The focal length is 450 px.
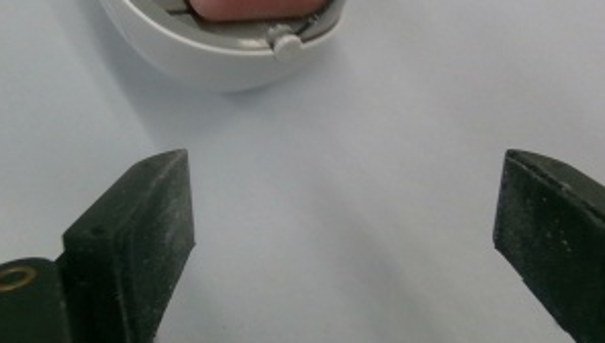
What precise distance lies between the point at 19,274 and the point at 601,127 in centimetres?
19.9

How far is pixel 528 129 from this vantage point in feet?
0.578

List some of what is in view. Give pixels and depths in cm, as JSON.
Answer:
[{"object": "white soap dish", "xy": [184, 56], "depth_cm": 13.1}]

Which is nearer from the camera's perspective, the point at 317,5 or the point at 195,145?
the point at 317,5

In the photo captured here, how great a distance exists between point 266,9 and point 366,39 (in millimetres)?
63

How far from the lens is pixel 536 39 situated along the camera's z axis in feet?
0.618

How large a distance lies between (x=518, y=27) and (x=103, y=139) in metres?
0.182

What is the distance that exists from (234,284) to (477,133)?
4.35 inches

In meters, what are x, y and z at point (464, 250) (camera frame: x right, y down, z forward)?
(0.060, 0.029, 0.163)

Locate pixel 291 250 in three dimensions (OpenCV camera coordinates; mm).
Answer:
(-4, 29, 164)

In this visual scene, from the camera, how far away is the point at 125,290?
2.73 inches

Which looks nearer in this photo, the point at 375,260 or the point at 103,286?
the point at 103,286

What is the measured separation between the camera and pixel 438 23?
19.2 centimetres

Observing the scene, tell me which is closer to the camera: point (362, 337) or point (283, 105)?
point (362, 337)

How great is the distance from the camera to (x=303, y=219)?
16.7cm

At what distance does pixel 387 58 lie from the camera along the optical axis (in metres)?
0.187

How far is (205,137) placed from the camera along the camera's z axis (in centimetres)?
17.8

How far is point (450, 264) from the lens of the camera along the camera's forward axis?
16.1 cm
